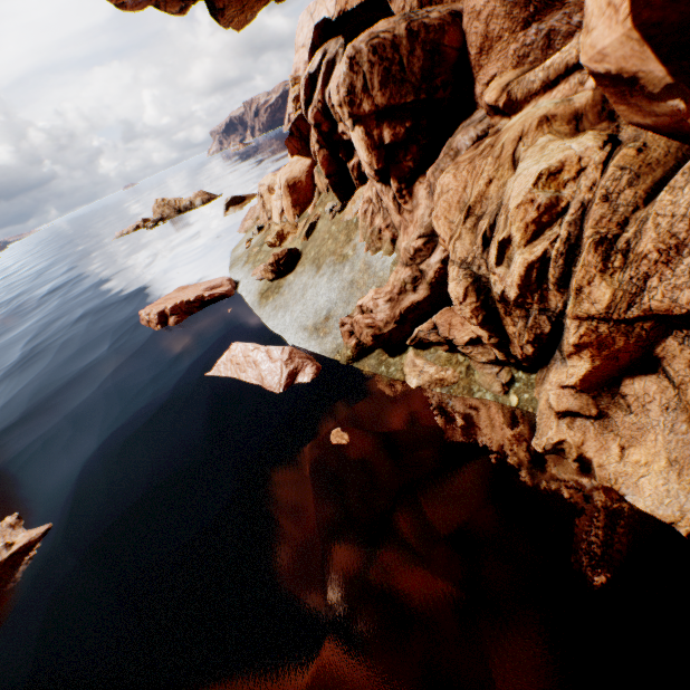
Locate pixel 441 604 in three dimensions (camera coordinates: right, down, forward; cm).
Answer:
(124, 333, 462)

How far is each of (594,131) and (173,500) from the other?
31.7 ft

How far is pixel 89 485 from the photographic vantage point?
909 centimetres

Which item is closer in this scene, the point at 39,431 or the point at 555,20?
the point at 555,20

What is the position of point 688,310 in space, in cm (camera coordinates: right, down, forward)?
(372, -37, 388)

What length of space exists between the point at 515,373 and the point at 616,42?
16.2ft

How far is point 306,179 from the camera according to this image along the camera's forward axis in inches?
600

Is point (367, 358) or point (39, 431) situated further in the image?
point (39, 431)

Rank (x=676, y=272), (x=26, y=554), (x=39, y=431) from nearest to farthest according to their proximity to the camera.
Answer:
1. (x=676, y=272)
2. (x=26, y=554)
3. (x=39, y=431)

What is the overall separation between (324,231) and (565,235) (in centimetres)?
977

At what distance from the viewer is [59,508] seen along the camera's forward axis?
347 inches

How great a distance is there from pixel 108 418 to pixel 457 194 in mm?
11934

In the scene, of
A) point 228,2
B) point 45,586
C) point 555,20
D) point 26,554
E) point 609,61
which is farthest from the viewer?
point 228,2

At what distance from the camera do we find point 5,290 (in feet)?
158

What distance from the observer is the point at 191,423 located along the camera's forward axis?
31.5 ft

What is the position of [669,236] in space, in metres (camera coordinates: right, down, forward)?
(3.45, -1.16, 3.80)

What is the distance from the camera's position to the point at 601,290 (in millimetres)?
4204

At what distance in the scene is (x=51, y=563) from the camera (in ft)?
24.7

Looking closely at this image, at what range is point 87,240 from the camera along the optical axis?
63359mm

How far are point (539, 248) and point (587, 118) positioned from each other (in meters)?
1.77

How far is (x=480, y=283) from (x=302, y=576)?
17.2 feet

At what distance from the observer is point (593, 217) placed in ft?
13.8

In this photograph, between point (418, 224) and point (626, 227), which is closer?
point (626, 227)
